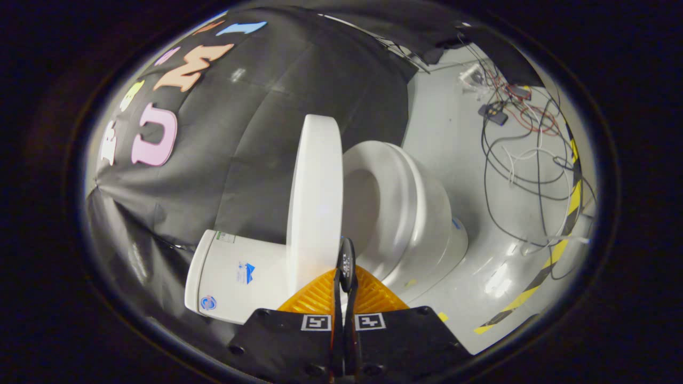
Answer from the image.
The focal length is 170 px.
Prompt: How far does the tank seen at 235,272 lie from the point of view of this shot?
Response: 34.4 centimeters

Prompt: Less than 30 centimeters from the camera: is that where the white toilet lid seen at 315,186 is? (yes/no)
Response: yes

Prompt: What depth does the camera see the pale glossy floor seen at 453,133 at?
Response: 51.7 centimeters

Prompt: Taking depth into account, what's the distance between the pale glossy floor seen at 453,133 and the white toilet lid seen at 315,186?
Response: 63.4 centimeters

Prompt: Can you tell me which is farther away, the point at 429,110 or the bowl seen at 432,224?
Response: the point at 429,110

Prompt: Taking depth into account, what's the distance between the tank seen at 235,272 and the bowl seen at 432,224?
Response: 45.3 centimeters

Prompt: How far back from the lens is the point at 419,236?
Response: 17.5 centimeters

